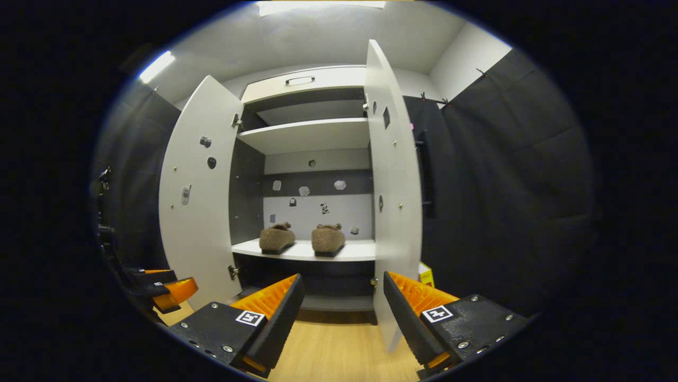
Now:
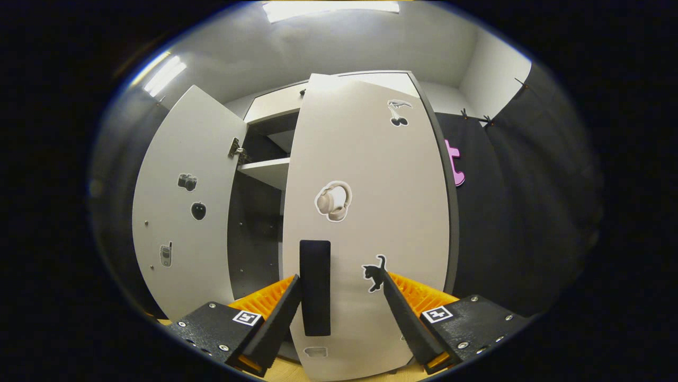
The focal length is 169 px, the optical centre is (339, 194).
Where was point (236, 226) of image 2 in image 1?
[234, 178]
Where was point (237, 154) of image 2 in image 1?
[237, 125]
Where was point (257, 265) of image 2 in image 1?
[247, 214]
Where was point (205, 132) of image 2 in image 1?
[217, 109]
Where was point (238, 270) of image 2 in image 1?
[234, 217]
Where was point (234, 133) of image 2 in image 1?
[235, 110]
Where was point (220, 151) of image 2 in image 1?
[226, 122]
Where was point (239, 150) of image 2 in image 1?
[239, 122]
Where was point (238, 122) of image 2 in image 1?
[237, 102]
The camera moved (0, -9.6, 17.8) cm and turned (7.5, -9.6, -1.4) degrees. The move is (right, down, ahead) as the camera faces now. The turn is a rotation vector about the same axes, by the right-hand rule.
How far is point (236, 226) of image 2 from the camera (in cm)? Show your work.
Match in image 1: (234, 178)
Lens distortion: too large to triangulate
Estimated depth ≈ 38.4 cm
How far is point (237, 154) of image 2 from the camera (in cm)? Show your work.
Match in image 1: (237, 125)
Lens distortion: too large to triangulate
Estimated depth ≈ 37.3 cm
